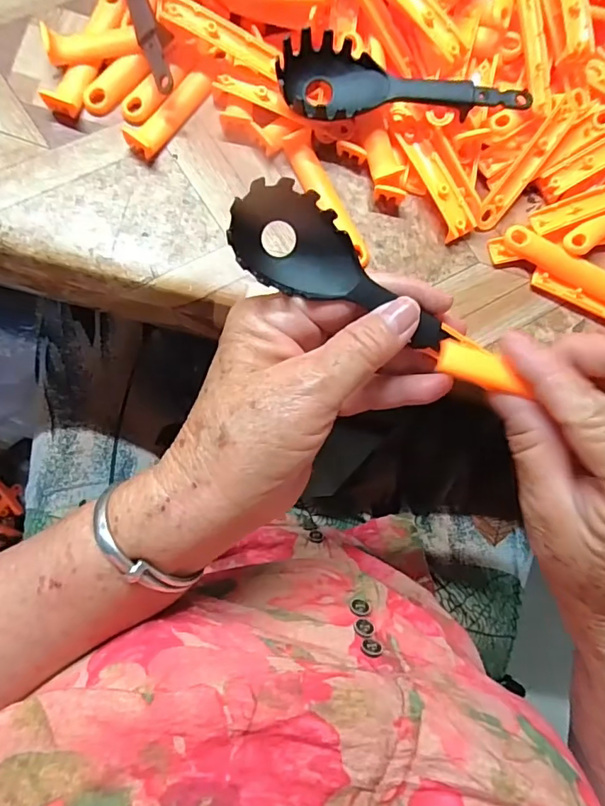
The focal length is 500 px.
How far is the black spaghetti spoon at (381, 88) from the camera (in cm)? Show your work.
Edge pixels: (288, 37), (521, 109)
Actual span across the line of sight ≈ 12.5 cm
Apparent span = √((521 - 288)² + (109 - 37)²) = 244 px
Depth = focal length · actual span / apparent span = 500 · 12.5 / 244 = 25.6 cm
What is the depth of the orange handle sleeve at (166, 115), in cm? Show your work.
Edge pixels: (129, 147), (212, 80)
Actual span across the line of sight ≈ 5.5 cm
Apparent span = √((212 - 129)² + (147 - 80)²) = 107 px
Depth = focal length · actual span / apparent span = 500 · 5.5 / 107 = 25.7 cm
